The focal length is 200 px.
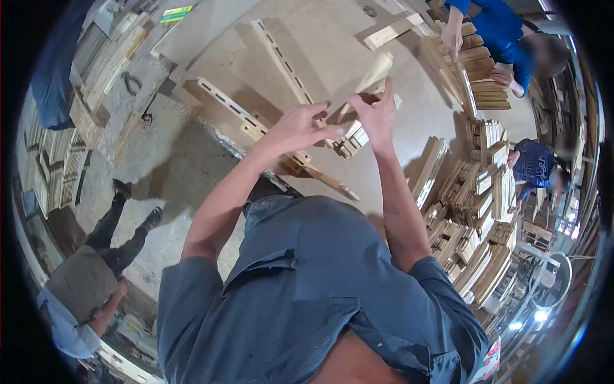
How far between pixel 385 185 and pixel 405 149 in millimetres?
316

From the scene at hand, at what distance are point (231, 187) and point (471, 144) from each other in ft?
3.308

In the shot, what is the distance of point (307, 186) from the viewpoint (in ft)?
1.869

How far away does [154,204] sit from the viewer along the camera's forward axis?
3.546ft

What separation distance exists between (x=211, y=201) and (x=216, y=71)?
0.373 meters

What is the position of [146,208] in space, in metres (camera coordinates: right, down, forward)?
(-1.212, 0.159, 1.048)

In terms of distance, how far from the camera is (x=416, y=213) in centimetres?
34.5

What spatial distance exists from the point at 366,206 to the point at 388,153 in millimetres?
311

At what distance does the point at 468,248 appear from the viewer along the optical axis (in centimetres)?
48.7

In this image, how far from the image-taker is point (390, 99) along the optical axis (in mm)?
340

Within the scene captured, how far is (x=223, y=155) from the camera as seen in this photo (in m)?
1.213

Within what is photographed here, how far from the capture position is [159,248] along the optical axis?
1137mm

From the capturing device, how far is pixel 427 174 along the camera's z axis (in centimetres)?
63.6

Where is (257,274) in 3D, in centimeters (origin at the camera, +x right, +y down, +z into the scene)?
(-7.0, 11.2, 22.6)

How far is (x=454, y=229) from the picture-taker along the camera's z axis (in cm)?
55.9

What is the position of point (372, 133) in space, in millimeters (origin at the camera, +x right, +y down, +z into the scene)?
(115, -102, 357)
